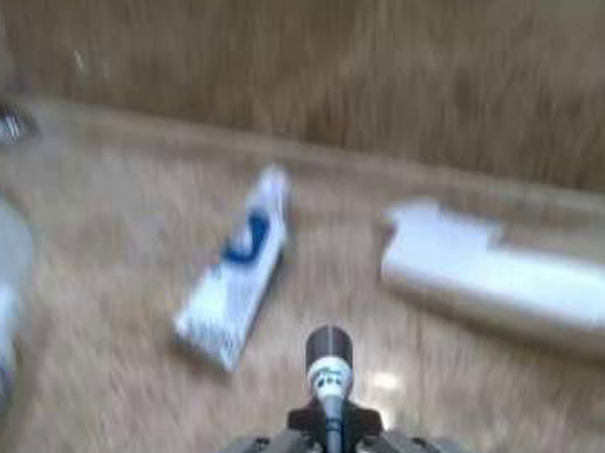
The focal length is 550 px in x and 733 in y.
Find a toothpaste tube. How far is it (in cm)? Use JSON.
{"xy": [216, 320], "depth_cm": 34.6}
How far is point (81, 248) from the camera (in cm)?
42.2
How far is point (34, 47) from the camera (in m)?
0.600
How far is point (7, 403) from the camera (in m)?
0.305
